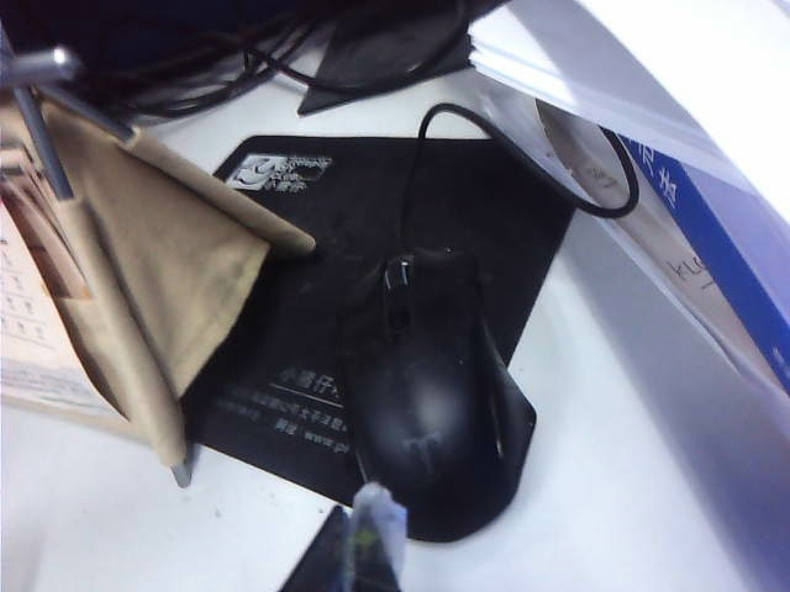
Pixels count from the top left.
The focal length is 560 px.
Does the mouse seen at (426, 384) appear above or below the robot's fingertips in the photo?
above
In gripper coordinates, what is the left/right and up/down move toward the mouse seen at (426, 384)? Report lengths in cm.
right: 1.5 / down: 3.7
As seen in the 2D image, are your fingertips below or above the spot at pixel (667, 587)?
above
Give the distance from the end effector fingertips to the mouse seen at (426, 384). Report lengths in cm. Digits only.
8.6
